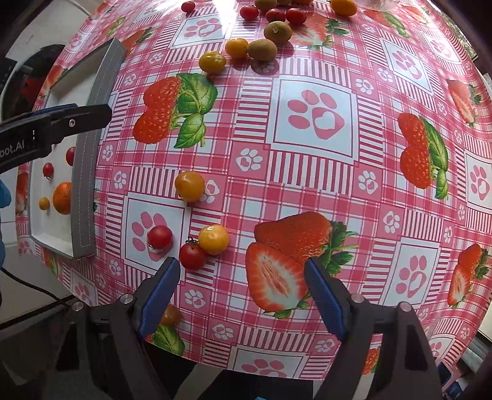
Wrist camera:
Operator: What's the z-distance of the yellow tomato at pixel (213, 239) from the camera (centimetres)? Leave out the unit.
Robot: 12.8
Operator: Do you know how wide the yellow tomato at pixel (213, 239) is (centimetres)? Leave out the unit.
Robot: 2.2
